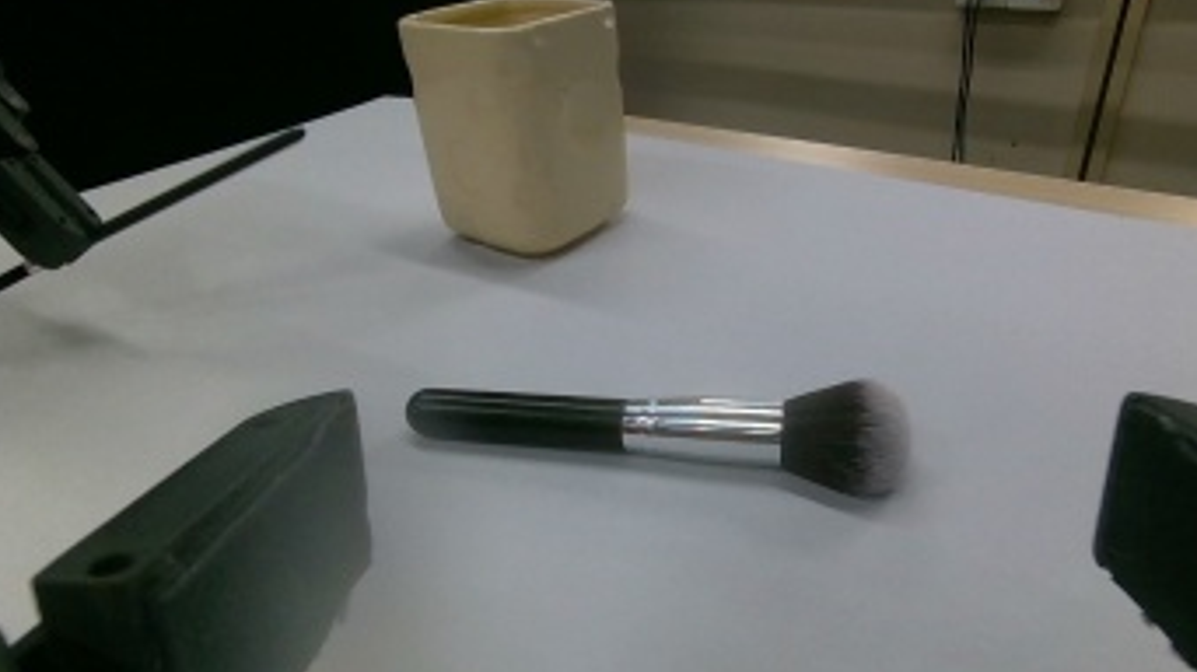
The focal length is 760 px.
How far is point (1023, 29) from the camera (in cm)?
128.0
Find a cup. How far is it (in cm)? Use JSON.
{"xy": [509, 57], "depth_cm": 32.1}
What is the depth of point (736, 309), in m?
0.327
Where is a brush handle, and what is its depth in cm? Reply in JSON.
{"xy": [453, 414], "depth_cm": 25.7}
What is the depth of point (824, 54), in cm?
147.1
